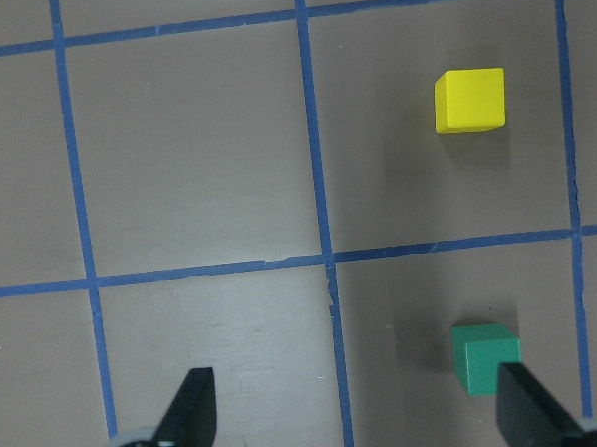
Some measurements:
What's the sideways correction so the jaws line up with the green cube at (483, 346)? A rough figure will do. Answer in a sentence.
Answer:
To line the gripper up with the green cube at (483, 346), it needs to move 13 cm right.
Fingertips to the yellow cube at (467, 96): how far? A rough figure will do. Answer in a sentence.
Answer:
The distance from the fingertips to the yellow cube at (467, 96) is 30 cm.
Would a 50 cm advance of the TCP along its approach vector fall short of the green cube at (483, 346)?
Answer:
no
